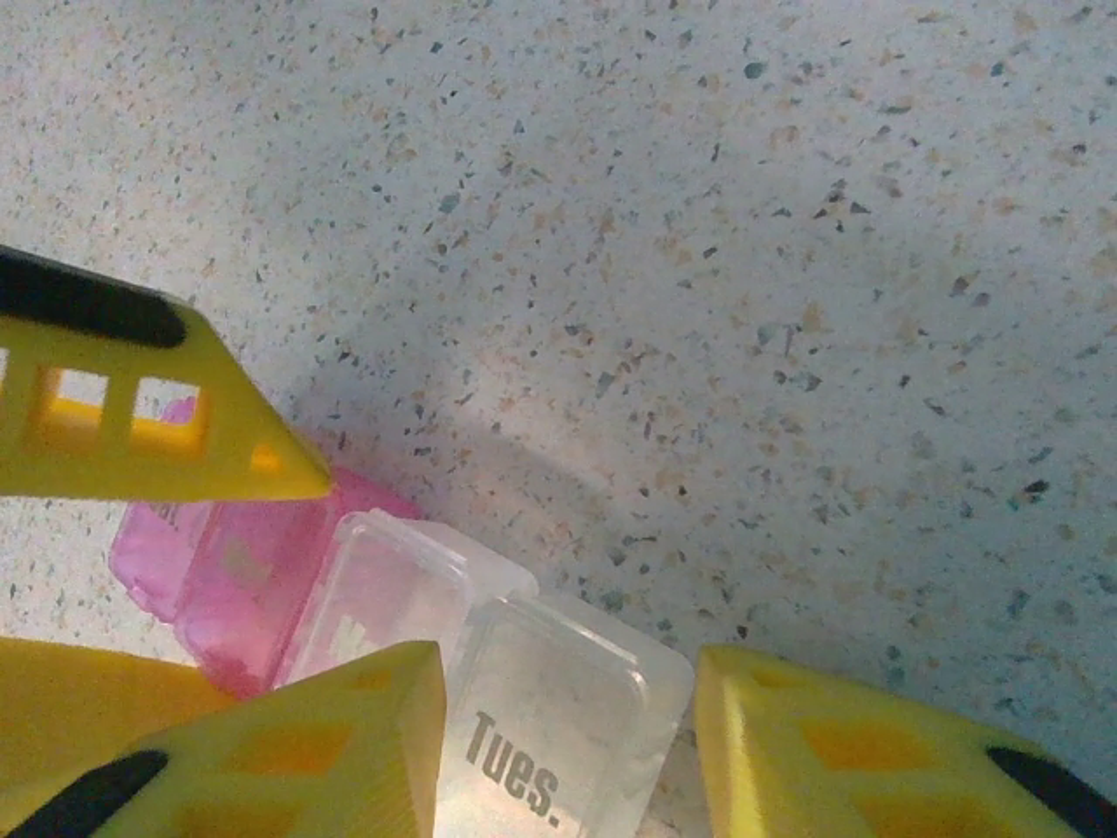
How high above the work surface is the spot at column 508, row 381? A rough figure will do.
About 0 cm
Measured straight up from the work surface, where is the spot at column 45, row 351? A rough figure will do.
About 7 cm
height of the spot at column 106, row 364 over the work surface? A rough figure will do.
About 6 cm
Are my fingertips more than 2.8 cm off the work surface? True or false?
False
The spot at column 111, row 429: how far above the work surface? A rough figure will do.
About 6 cm
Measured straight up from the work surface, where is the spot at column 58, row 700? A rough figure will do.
About 5 cm
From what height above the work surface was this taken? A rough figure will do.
About 10 cm
